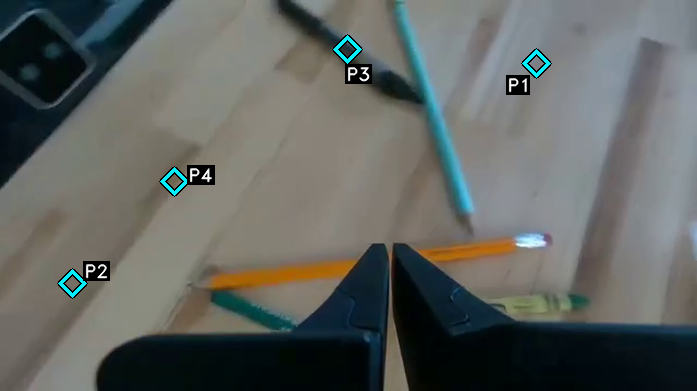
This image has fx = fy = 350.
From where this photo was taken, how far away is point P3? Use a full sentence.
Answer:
The estimated depth of point P3 from the camera is 23.4 cm.
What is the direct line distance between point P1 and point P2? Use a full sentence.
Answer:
The vector from point P1 to point P2 has a length of 30.6 cm.
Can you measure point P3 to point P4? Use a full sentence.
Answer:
Measured point to point, point P3 and point P4 are 13.8 cm apart.
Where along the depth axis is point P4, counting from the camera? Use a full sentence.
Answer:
The distance between the lens and point P4 is 20.7 cm.
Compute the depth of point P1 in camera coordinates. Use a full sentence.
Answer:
The range from the camera to point P1 is 23.2 cm.
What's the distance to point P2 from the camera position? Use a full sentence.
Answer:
From where the picture was taken, point P2 is about 18.7 cm away.
